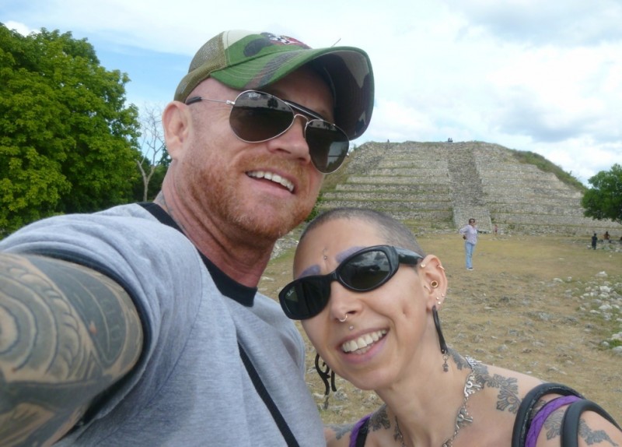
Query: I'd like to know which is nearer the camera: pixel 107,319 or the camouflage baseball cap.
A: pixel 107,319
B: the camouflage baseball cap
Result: A
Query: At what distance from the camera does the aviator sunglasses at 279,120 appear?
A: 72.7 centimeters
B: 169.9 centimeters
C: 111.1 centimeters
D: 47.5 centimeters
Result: A
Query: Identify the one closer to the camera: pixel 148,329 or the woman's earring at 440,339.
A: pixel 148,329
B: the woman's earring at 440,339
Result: A
